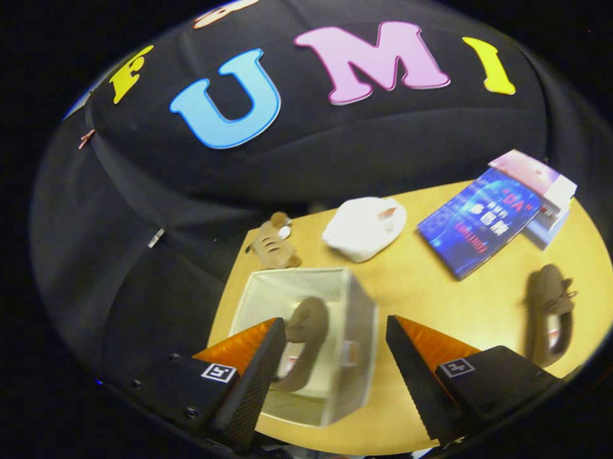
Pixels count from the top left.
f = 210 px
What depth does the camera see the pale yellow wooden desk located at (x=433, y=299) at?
324 millimeters

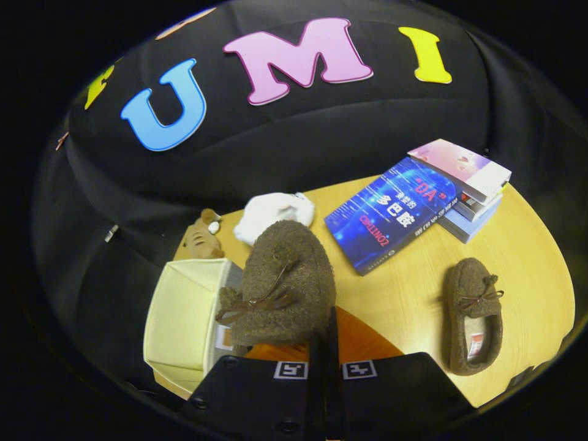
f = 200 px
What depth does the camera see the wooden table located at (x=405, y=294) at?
291 millimeters

